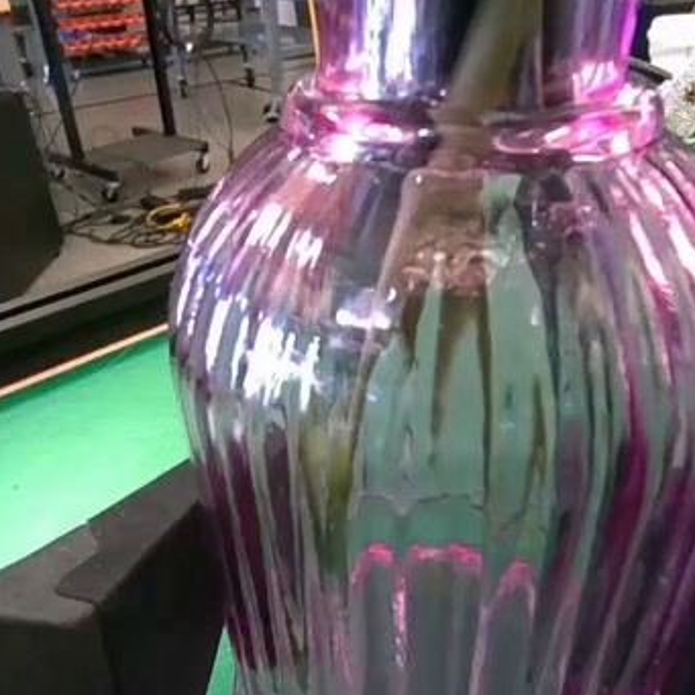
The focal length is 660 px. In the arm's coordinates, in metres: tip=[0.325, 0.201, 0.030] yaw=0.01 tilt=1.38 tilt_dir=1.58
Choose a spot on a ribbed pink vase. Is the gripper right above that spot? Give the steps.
Ribbed pink vase: at (471, 316)
Spot straight below the gripper: (413, 637)
Offset right in the picture: about 0.001 m
Offset up in the picture: about -0.033 m (as if seen from straight overhead; perspective puts the point's pixel above the landing spot)
Picture right, in the arm's axes = (cos(yaw), sin(yaw)) = (cos(0.01), sin(0.01)) = (1.000, 0.010)
Picture up, in the arm's axes = (-sin(yaw), cos(yaw)) = (-0.010, 1.000)
Move = offset right * picture right + offset up * picture up = 0.001 * (1.000, 0.010) + (-0.033) * (-0.010, 1.000) = (0.001, -0.033) m
Goal = tip + move = (0.325, 0.201) + (0.001, -0.033) = (0.326, 0.168) m
Distance to move = sqrt(0.001^2 + (-0.033)^2) = 0.033 m
Lined up (within 0.02 m)? 0.033 >= 0.02, so no
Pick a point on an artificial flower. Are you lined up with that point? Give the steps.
Artificial flower: at (689, 94)
Spot straight below the gripper: (413, 637)
Offset right in the picture: about 0.157 m
Offset up in the picture: about 0.265 m
Picture right, in the arm's axes = (cos(yaw), sin(yaw)) = (cos(0.01), sin(0.01)) = (1.000, 0.010)
Picture up, in the arm's axes = (-sin(yaw), cos(yaw)) = (-0.010, 1.000)
Move = offset right * picture right + offset up * picture up = 0.157 * (1.000, 0.010) + 0.265 * (-0.010, 1.000) = (0.154, 0.267) m
Goal = tip + move = (0.325, 0.201) + (0.154, 0.267) = (0.479, 0.468) m
Distance to move = sqrt(0.154^2 + 0.267^2) = 0.308 m
Lined up (within 0.02 m)? 0.308 >= 0.02, so no
